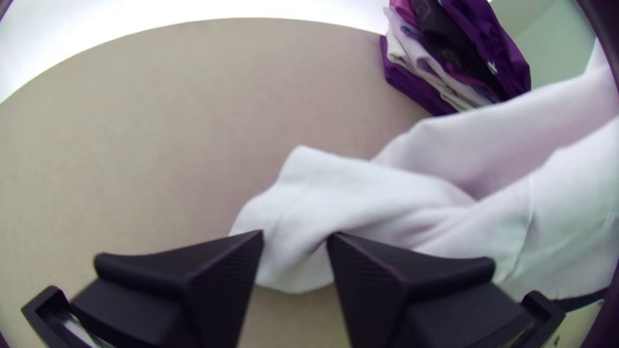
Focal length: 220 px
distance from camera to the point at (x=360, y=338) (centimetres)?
6.4 centimetres.
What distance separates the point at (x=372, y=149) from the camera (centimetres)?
23.1 centimetres.
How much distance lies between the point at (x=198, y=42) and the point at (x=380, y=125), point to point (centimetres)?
23.8 centimetres.
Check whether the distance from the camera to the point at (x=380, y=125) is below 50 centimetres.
Yes.
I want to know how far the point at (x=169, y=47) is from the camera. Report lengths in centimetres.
18.8 centimetres.
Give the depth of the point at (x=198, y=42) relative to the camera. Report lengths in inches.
8.0 inches.
